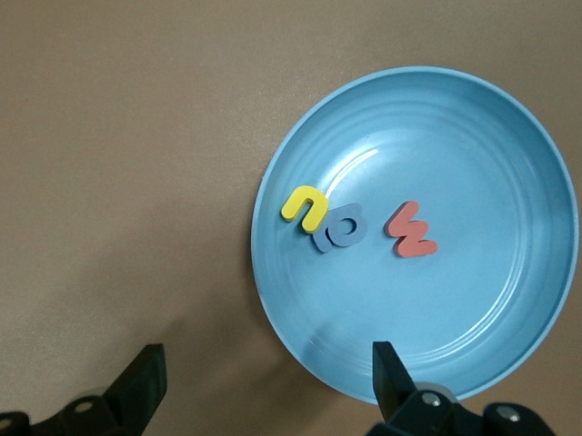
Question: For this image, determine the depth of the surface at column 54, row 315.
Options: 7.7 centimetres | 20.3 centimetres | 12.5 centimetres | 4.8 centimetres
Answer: 20.3 centimetres

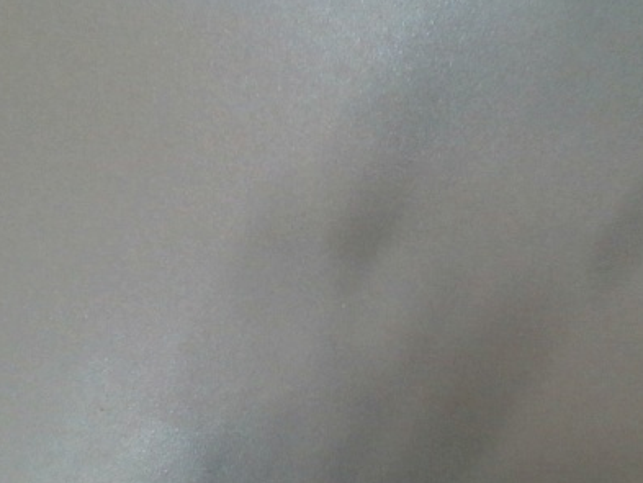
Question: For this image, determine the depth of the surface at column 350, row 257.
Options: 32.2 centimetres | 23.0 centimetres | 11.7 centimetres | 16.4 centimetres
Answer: 23.0 centimetres

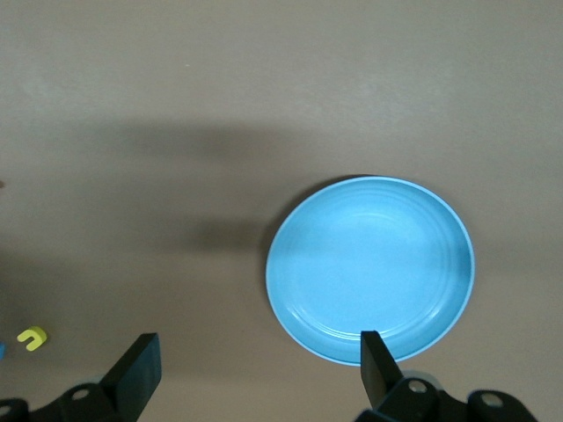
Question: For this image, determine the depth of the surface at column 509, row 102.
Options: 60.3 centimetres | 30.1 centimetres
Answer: 30.1 centimetres

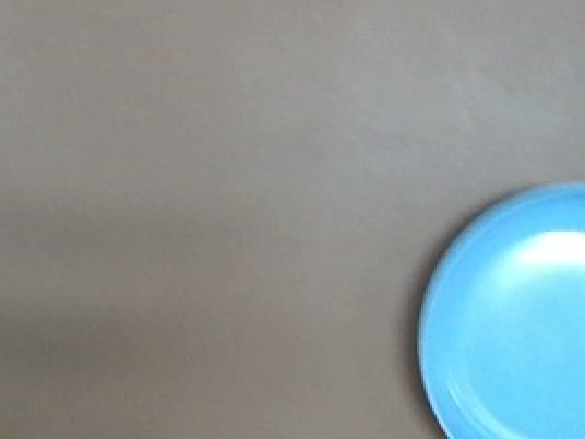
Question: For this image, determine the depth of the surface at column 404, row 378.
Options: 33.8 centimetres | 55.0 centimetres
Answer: 55.0 centimetres

